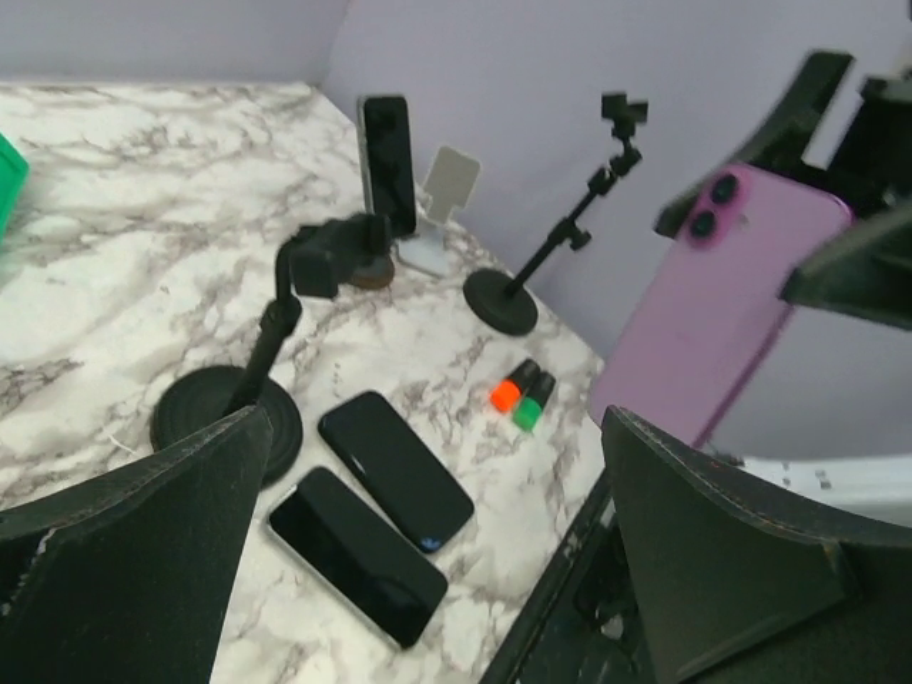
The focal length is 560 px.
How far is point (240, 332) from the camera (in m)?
0.506
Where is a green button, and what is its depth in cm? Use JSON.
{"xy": [527, 413], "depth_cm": 62.1}
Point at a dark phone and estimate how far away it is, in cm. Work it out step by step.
Location: (328, 526)
Edge pixels: (292, 493), (430, 620)
Apparent size = sqrt((430 - 292)^2 + (620 - 493)^2) = 188 px
True size ≈ 14.1 cm
Depth = focal length * true size / apparent size = 560 * 14.1 / 188 = 42.0 cm
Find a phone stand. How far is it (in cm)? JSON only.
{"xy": [321, 257], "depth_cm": 27.5}
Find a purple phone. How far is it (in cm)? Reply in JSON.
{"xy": [710, 314], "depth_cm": 25.3}
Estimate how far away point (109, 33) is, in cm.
60.8
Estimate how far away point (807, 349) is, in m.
0.699
